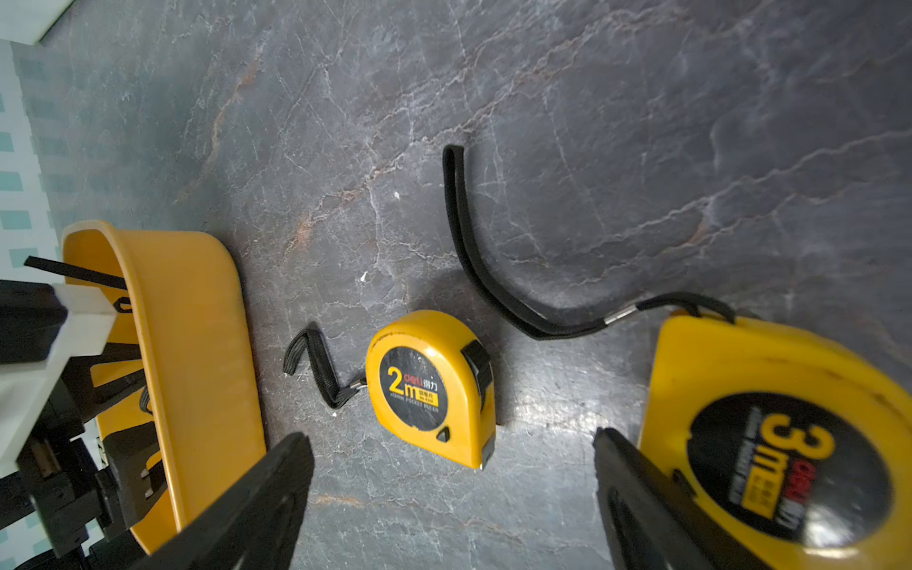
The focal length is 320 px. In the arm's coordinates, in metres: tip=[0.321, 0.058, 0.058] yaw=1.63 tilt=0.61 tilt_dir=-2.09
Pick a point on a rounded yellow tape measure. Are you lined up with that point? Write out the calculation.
Rounded yellow tape measure: at (429, 361)
Spot straight below the gripper: (512, 383)
Error right in the image ≈ -0.025 m
Error up in the image ≈ 0.014 m
Image right, in the arm's axes = (cos(yaw), sin(yaw)) = (cos(1.63), sin(1.63)) = (-0.059, 0.998)
Image up, in the arm's axes = (-sin(yaw), cos(yaw)) = (-0.998, -0.059)
Move = error right × image right + error up × image up = -0.025 × (-0.059, 0.998) + 0.014 × (-0.998, -0.059) = (-0.012, -0.026) m
Target = tip + move = (0.321, 0.058) + (-0.012, -0.026) = (0.309, 0.032) m
Distance to move = √((-0.012)² + (-0.026)²) = 0.029 m
Lined up (within 0.02 m)? 0.029 ≥ 0.02, so no
